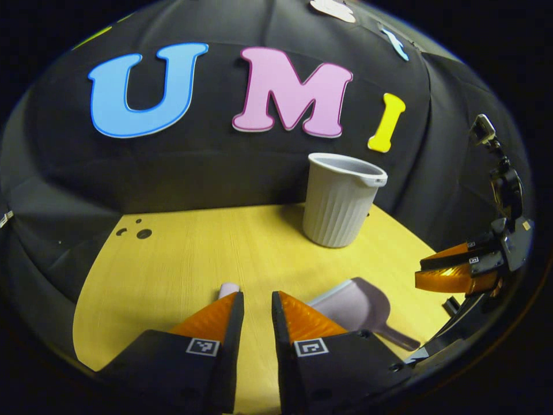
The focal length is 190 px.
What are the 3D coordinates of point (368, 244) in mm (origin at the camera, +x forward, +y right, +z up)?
(526, 298, -131)

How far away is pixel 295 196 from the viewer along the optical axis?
2.072 ft

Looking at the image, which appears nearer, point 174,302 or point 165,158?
point 174,302

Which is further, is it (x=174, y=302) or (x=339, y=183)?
(x=339, y=183)

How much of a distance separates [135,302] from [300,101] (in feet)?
2.10

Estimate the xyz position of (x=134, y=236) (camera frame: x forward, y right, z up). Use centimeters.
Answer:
(42.5, -42.2, -9.7)

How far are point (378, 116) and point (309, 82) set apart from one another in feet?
1.06

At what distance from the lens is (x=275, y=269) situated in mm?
414

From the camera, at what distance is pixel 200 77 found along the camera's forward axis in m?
0.28

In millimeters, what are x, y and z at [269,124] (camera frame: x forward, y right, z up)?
(406, -13, 228)

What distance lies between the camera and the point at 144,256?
37.2cm

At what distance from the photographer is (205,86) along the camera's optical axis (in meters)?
0.30

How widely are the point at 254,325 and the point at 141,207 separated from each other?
486mm

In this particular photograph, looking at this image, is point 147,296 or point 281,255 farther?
point 281,255

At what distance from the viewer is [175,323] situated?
241 millimetres

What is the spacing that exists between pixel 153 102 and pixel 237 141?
0.788 feet

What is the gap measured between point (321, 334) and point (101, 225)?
2.142ft

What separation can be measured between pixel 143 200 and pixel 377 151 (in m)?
0.84

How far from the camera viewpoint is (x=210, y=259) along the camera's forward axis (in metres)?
0.41

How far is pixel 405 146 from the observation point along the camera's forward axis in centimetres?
67.5

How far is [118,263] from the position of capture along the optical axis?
325 millimetres
